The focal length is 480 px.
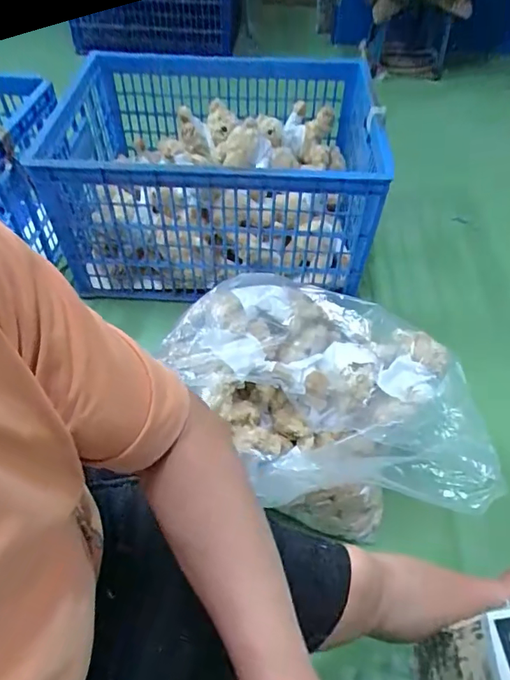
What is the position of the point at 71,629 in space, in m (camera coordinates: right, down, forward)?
(-0.125, 0.197, 0.324)

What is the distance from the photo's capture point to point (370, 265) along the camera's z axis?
1518mm

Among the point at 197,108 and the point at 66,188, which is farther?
the point at 197,108

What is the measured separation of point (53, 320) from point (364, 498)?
0.782 metres

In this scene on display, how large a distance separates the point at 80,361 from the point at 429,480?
1.950ft

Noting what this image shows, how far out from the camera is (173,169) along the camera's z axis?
1063mm

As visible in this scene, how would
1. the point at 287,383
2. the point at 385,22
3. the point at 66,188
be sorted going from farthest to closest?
the point at 385,22, the point at 66,188, the point at 287,383

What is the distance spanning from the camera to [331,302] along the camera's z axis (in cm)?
98.1

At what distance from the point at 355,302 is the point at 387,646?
634 mm

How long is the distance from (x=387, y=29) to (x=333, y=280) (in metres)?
1.046

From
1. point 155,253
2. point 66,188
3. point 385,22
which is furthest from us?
point 385,22

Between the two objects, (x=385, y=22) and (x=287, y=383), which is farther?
(x=385, y=22)

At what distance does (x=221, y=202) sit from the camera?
1158mm

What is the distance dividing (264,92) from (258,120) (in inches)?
3.17

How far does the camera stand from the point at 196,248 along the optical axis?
126.2 cm

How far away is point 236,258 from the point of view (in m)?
1.275

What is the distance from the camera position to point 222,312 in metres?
0.920

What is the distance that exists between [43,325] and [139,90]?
4.594 ft

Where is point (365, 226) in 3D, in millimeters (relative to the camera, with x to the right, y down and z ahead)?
(275, -281, 1184)

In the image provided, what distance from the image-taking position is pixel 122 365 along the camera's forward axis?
34.2 centimetres

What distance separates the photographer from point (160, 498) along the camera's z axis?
0.376 metres

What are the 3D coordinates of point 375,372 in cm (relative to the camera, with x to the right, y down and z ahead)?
(23.1, 6.2, 91.5)
